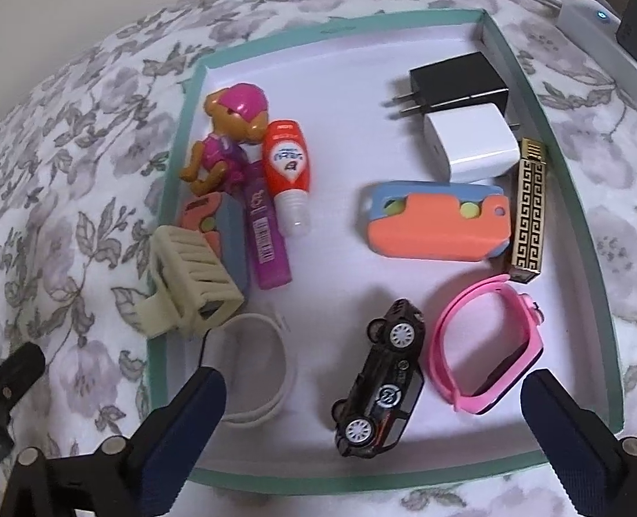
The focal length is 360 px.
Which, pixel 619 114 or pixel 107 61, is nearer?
pixel 619 114

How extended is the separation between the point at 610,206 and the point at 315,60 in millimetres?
236

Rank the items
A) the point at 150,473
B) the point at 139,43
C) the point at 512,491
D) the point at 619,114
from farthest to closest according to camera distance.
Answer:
the point at 139,43 > the point at 619,114 > the point at 512,491 > the point at 150,473

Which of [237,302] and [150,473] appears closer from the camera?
[150,473]

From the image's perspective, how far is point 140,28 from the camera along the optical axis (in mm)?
382

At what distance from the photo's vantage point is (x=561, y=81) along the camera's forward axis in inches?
7.73

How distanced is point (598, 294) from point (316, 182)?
167 mm

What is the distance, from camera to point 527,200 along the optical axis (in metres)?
0.15

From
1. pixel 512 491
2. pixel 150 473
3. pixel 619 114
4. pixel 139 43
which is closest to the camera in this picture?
pixel 150 473

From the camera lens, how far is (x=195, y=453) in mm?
85

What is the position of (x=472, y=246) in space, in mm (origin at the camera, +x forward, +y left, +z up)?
(158, -72, 6)

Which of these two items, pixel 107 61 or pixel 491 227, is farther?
pixel 107 61

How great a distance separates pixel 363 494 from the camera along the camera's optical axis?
0.491ft

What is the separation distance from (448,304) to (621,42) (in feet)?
0.84

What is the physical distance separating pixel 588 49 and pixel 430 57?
0.15 m

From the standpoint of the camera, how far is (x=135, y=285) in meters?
0.23

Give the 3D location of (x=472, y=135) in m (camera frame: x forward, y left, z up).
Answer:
(0.166, -0.078, 0.065)

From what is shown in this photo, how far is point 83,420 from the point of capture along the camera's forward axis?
0.21 metres

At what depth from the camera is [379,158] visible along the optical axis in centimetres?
20.6

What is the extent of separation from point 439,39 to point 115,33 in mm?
487

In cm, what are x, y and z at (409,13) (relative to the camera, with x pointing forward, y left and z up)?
(21.4, -6.0, 18.4)

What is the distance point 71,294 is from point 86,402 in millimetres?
89

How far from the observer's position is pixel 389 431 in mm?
134
